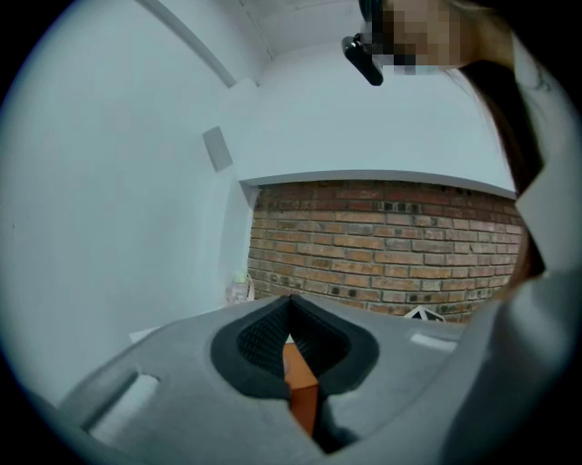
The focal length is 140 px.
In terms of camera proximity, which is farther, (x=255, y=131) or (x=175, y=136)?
(x=255, y=131)

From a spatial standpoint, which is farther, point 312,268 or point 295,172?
point 312,268

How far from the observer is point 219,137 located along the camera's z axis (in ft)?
1.895

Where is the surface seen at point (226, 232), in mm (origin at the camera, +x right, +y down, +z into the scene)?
(-327, 11, 667)

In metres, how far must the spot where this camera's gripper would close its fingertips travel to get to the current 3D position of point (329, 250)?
0.562

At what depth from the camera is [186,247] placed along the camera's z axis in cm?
57.9

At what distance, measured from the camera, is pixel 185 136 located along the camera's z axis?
49.7 centimetres

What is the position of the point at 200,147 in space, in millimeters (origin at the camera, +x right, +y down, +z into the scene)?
(-487, -451, 596)

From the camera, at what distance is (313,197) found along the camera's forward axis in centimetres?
70.8

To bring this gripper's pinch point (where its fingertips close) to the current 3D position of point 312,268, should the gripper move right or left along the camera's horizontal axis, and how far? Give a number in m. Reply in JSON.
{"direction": "right", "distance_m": 0.099}

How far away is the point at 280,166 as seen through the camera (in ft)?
2.040

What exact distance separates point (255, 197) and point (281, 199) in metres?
0.180

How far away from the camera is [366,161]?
479mm

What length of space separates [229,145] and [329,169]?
533 mm

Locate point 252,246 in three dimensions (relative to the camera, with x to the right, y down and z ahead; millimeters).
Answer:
(-230, 95, 805)

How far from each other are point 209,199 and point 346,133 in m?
0.767

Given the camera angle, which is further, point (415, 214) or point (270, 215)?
point (270, 215)

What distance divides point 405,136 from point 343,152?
0.298 metres

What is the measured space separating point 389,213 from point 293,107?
79.8 centimetres

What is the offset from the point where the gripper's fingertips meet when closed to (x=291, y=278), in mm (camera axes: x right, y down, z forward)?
(-4, 194, 579)

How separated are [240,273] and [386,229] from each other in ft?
2.368

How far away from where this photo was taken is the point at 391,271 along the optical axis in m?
0.522

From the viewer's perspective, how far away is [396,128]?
43.7 cm

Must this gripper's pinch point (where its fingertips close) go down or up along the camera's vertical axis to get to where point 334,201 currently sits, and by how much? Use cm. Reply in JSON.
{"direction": "up", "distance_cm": 20.3}

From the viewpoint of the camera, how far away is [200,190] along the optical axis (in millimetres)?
635
